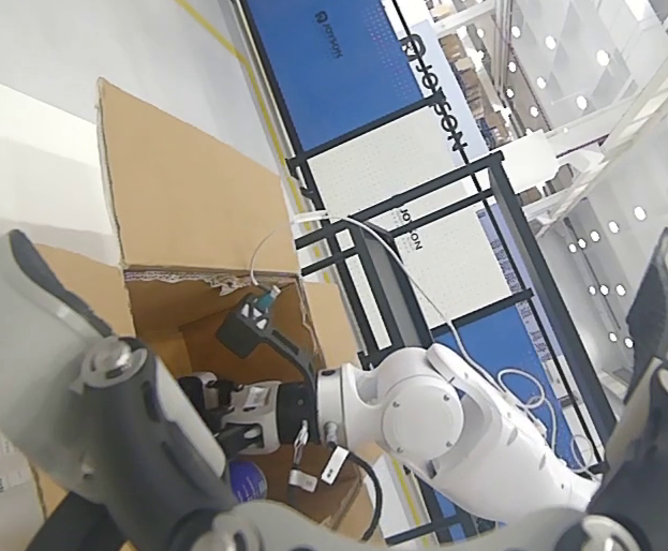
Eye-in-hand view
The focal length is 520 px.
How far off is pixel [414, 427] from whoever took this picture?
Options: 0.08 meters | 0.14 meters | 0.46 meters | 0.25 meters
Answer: 0.46 meters
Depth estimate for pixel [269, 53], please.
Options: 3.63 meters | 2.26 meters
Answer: 3.63 meters
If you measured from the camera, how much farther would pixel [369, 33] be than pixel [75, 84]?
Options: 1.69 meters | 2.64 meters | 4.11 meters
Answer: 1.69 meters
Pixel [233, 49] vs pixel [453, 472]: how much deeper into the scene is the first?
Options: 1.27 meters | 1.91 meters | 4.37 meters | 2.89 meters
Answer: 2.89 meters
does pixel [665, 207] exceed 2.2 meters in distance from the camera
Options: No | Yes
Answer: Yes
